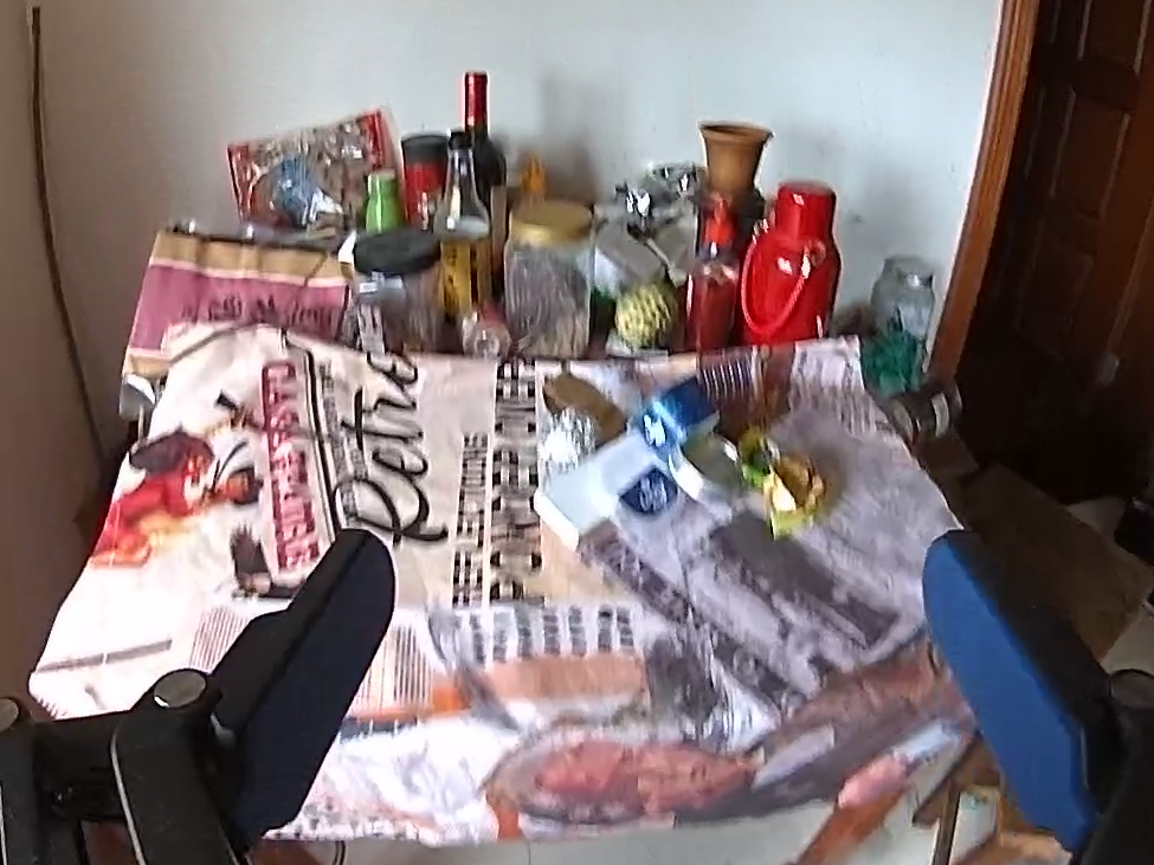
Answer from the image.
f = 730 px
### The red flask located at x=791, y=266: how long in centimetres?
~17.0 cm.

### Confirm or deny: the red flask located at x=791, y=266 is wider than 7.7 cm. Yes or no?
Yes.

